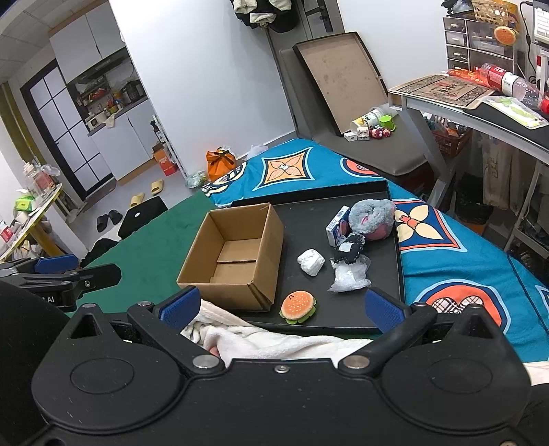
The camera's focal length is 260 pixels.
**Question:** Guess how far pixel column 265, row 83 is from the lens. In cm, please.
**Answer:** It's roughly 165.2cm from the lens.

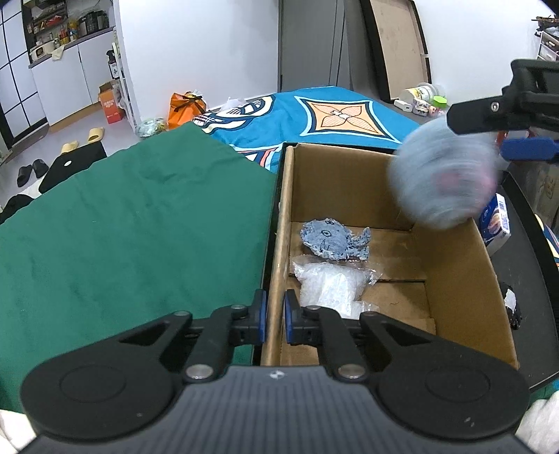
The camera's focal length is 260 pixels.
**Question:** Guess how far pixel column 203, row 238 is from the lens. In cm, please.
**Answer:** It's roughly 28.8cm from the lens.

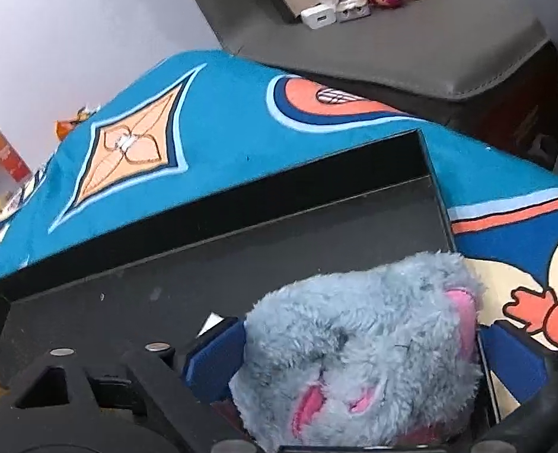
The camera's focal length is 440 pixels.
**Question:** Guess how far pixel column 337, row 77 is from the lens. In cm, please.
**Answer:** It's roughly 42.1cm from the lens.

